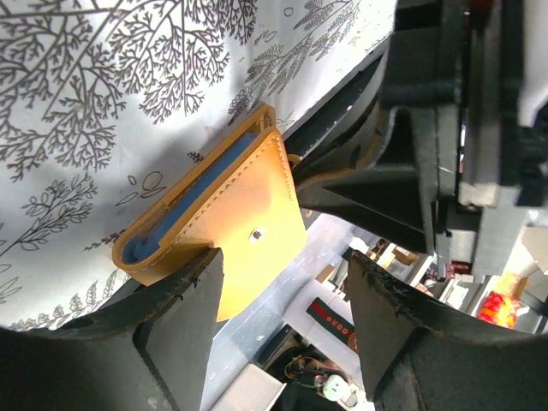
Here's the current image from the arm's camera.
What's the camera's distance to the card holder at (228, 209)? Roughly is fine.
14 centimetres
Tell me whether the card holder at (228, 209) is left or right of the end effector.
Left
